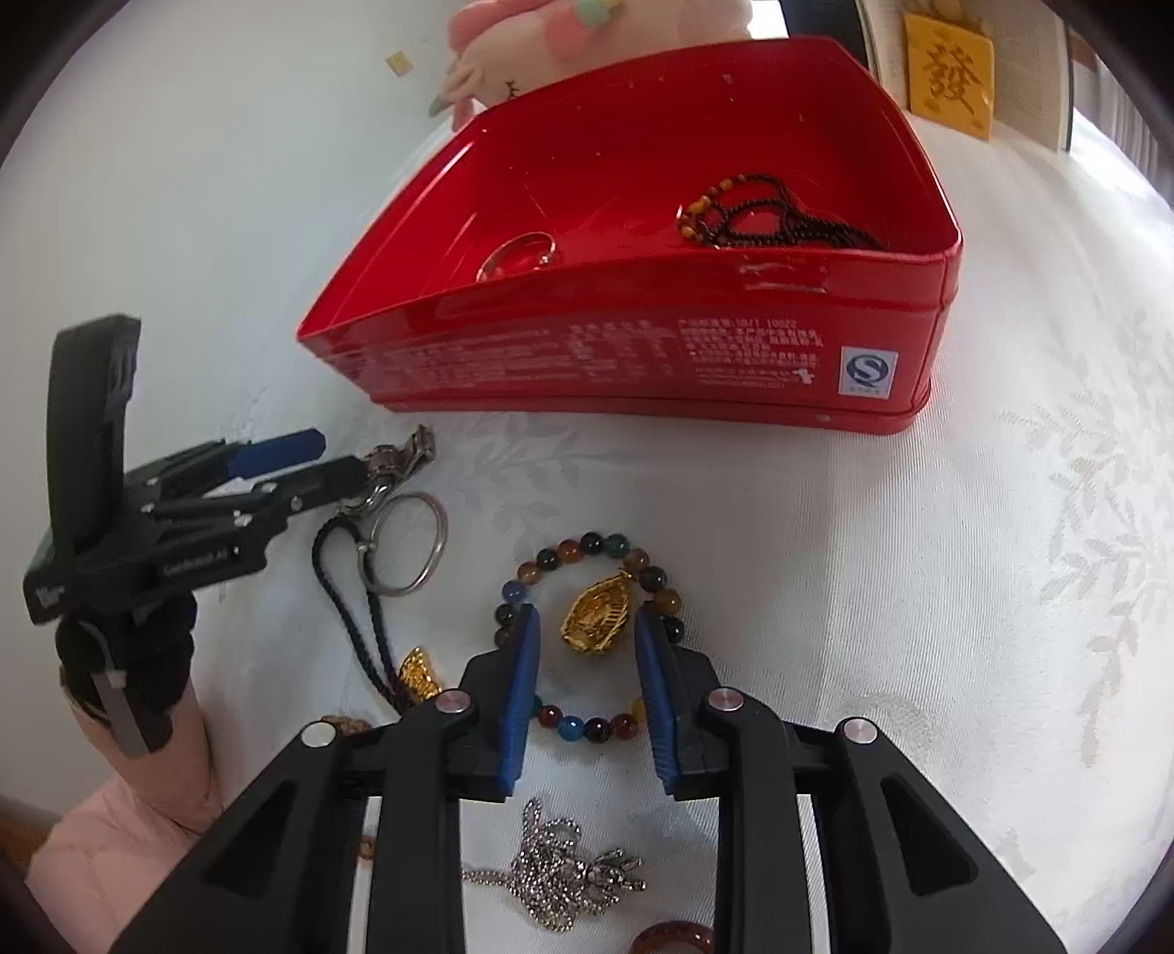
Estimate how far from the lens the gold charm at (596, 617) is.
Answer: Somewhere near 13.2 cm.
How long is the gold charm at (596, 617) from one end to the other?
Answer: It's about 2.7 cm long.
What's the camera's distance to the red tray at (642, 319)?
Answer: The camera is 10.7 cm from the red tray at (642, 319).
